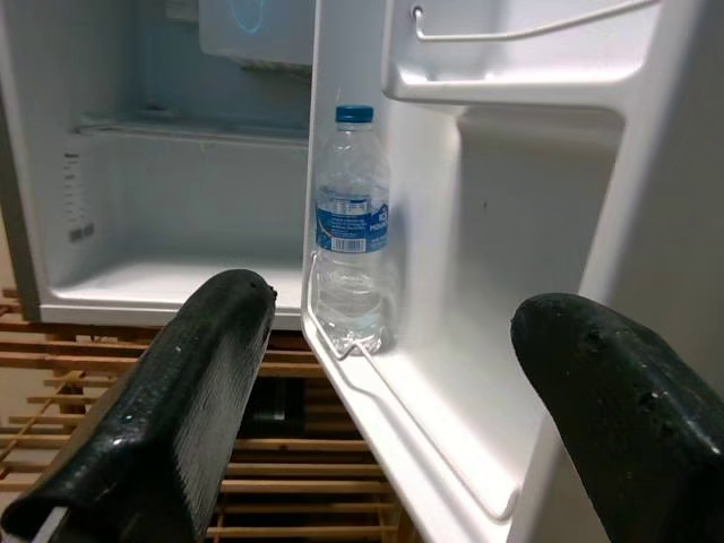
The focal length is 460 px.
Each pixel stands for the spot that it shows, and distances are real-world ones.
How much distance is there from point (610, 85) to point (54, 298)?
1.940 feet

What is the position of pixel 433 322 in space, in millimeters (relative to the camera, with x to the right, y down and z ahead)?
(56, 44, 361)

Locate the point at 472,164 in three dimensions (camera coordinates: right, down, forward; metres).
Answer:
(0.072, -0.068, 0.303)

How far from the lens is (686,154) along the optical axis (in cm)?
11.7

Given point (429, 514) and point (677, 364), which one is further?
point (429, 514)

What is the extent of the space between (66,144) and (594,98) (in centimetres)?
59.0

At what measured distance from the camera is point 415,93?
0.258 m

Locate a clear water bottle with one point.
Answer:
(351, 225)

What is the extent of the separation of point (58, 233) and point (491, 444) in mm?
528

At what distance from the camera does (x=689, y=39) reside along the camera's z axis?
109mm

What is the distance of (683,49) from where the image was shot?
11.0 centimetres

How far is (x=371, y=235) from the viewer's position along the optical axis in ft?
1.194

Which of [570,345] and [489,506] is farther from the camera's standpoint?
[489,506]

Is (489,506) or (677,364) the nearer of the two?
(677,364)

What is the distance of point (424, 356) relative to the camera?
14.80 inches

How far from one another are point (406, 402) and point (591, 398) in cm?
28.2

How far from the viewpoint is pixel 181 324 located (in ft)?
0.235

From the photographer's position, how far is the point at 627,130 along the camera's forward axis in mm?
123
